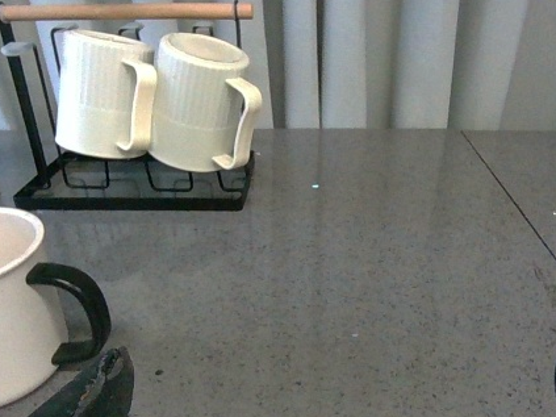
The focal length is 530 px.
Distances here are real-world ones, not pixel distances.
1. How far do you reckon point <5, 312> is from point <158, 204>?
25.0 centimetres
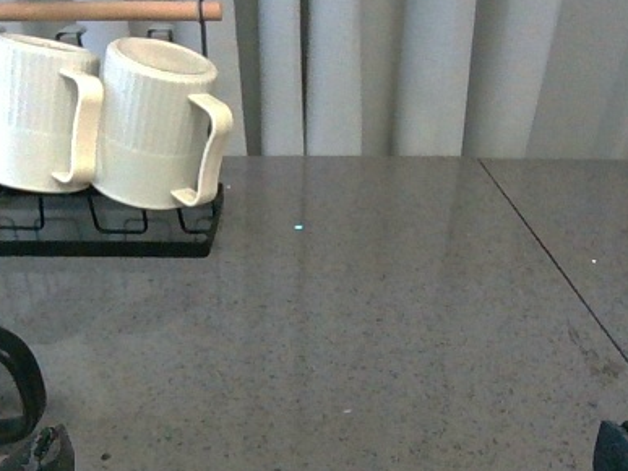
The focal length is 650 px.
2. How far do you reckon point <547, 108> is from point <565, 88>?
2.6 centimetres
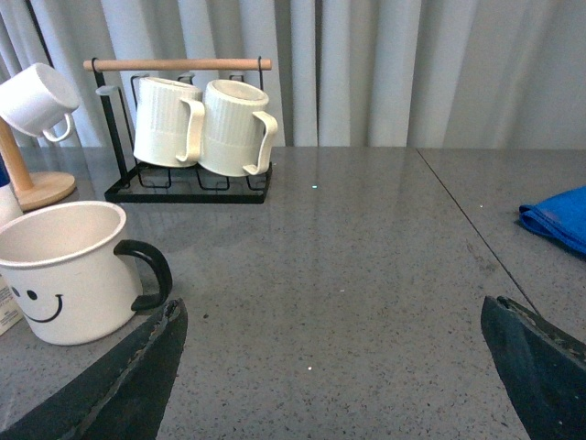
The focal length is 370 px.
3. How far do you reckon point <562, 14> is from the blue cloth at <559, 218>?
44.3 centimetres
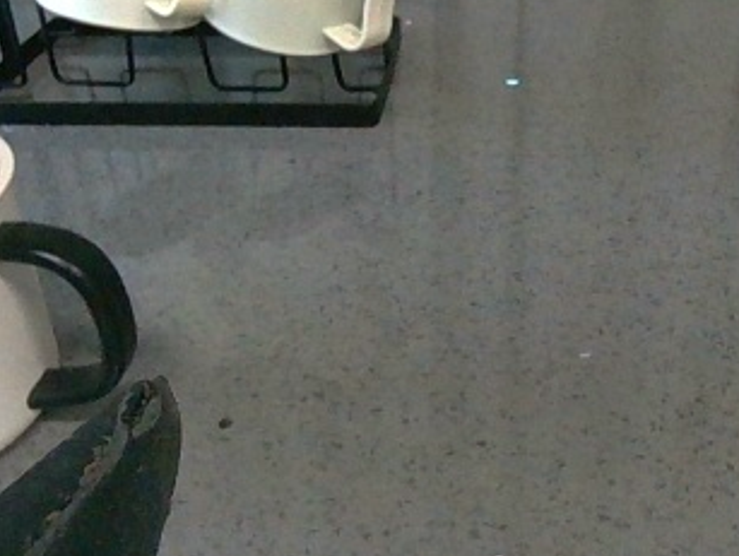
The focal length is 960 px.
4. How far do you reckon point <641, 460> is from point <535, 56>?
33.1 centimetres
